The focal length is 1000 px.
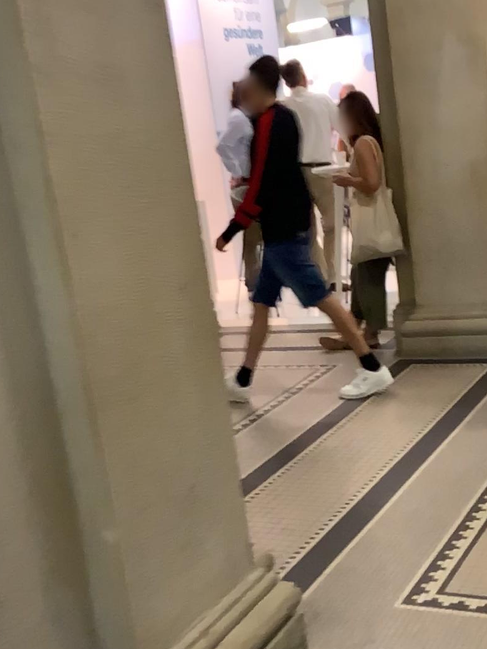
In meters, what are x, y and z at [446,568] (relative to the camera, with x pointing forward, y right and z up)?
(3.10, 0.64, -0.77)

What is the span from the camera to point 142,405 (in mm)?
2276

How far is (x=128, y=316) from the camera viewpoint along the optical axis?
2.24 meters

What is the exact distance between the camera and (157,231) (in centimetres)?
235

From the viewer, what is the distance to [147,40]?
2.33m

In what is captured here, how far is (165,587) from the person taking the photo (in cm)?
234

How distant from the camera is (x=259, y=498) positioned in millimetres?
3899

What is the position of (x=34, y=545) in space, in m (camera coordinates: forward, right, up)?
(2.08, -0.43, -0.46)

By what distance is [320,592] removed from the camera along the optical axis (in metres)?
3.09

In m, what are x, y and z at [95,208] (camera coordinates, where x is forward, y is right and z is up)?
(2.15, -0.31, 0.25)

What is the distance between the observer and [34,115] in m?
2.00

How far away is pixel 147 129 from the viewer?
2.33m
